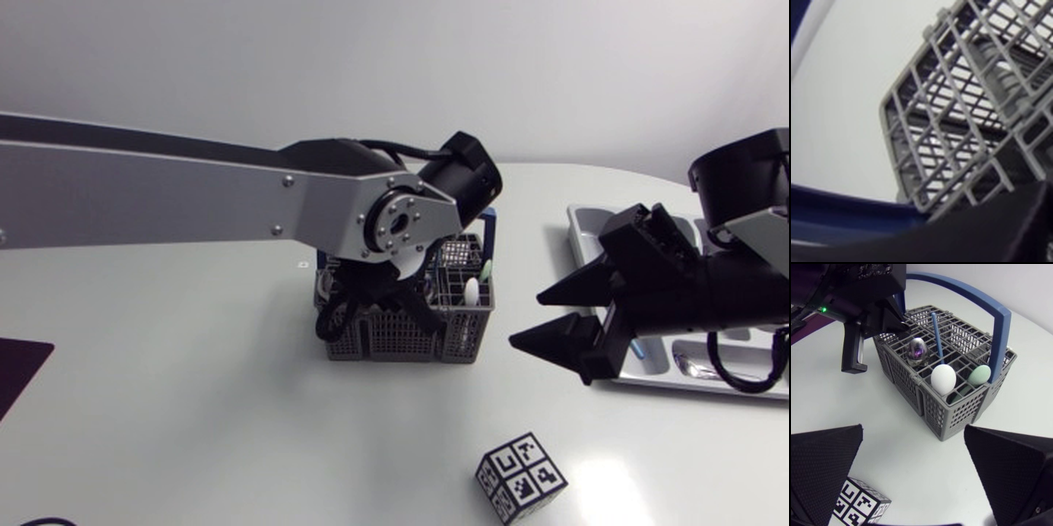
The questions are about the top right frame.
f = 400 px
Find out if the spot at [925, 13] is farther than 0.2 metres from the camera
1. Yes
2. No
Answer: 1
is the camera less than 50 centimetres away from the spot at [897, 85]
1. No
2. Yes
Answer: 2
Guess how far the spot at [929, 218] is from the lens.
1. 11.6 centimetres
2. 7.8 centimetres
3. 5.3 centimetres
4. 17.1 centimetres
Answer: 4
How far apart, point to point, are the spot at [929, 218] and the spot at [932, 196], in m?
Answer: 0.011 metres.
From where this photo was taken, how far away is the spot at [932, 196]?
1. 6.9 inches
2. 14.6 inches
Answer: 1
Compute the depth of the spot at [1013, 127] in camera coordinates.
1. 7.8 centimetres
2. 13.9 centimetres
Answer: 2
